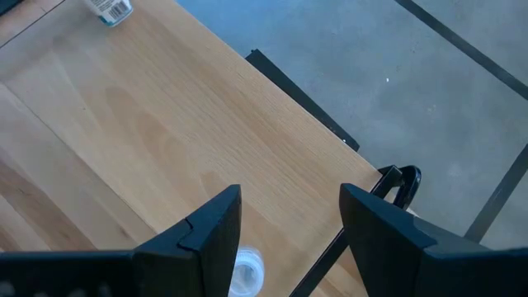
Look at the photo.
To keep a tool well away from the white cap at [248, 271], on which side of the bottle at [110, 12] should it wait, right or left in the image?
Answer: left
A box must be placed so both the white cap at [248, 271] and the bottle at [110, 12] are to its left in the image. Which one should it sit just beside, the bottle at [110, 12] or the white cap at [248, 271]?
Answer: the white cap
